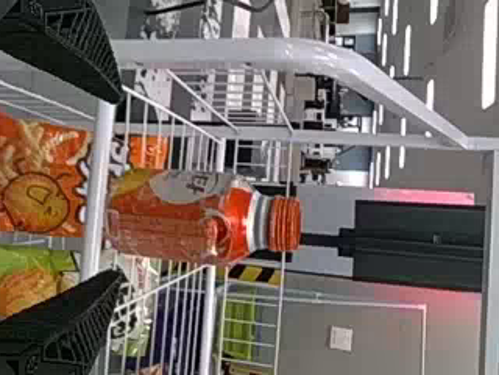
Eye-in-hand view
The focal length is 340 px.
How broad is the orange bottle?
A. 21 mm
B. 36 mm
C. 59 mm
C. 59 mm

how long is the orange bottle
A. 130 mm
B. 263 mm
A. 130 mm

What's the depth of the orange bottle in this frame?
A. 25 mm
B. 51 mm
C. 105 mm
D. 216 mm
D. 216 mm

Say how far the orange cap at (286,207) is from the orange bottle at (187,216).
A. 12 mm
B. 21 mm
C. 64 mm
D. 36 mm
C. 64 mm

